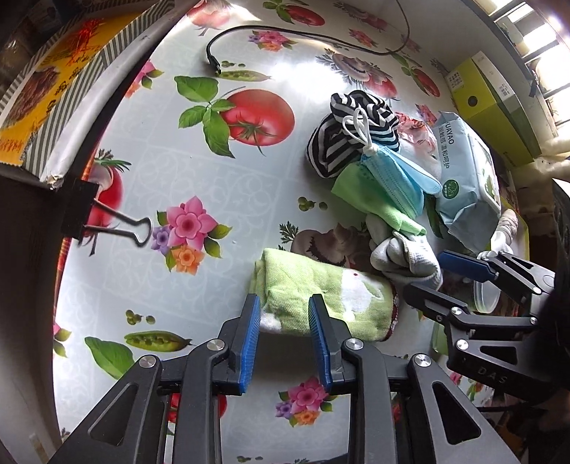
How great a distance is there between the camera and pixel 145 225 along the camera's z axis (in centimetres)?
15.1

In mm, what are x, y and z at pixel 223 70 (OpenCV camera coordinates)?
(-62, -166, 186)

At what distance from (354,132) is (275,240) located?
0.106m

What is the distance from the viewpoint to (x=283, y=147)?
0.190m

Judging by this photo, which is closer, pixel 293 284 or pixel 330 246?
pixel 293 284

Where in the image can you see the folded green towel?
[343, 302]

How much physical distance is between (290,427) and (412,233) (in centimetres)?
20.6

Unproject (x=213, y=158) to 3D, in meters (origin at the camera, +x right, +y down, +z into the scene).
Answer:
(-0.057, -0.060, 0.172)

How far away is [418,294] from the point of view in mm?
141

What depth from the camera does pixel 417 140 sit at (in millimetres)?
197

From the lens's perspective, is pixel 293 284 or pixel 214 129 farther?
pixel 214 129

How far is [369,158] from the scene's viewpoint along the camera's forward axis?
0.528ft

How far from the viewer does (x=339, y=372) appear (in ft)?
0.217

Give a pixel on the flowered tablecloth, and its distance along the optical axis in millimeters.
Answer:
[195, 168], 167 millimeters

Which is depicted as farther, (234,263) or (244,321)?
(234,263)

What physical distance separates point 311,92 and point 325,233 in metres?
0.150

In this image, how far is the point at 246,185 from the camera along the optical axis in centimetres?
17.6

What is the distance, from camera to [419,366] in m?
0.059

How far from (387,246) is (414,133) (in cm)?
13.6
